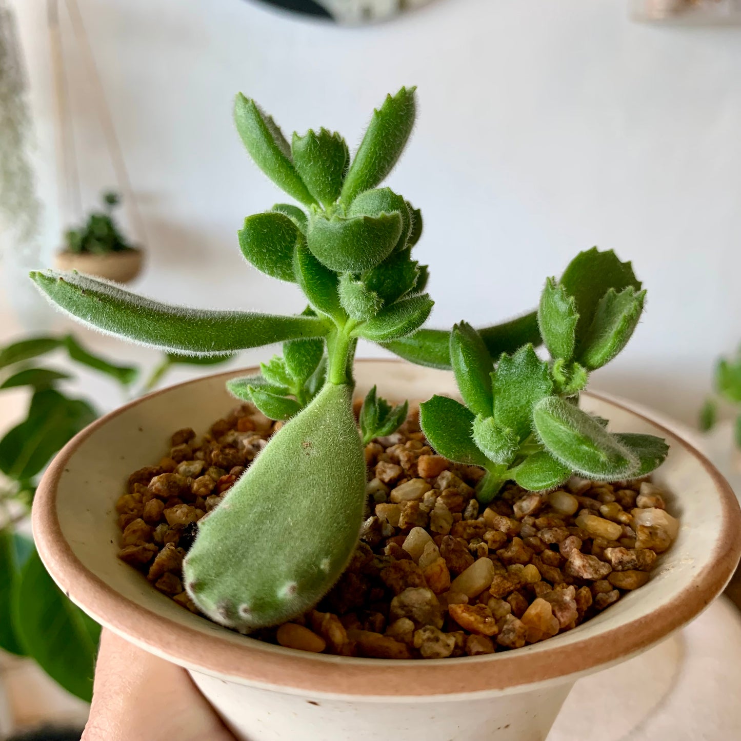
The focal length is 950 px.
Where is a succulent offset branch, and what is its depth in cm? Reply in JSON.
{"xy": [542, 391], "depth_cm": 15.0}
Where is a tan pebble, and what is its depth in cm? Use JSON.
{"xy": [599, 527], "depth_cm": 16.3}
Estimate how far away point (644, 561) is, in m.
0.156
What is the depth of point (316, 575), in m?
0.134
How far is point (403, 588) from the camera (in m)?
0.149
